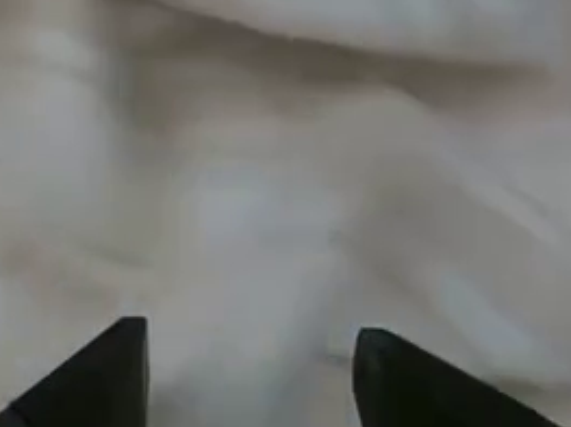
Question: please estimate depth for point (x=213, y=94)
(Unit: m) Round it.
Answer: It's roughly 0.20 m from the lens.

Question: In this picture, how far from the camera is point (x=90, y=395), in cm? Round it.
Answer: Its depth is about 7 cm.

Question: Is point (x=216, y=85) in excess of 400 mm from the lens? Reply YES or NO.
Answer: NO

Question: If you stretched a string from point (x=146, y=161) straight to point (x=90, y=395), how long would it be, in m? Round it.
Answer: Roughly 0.12 m.

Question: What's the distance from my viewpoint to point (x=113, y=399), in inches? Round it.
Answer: I'd estimate 3 in.

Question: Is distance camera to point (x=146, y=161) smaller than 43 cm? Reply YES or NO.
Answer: YES

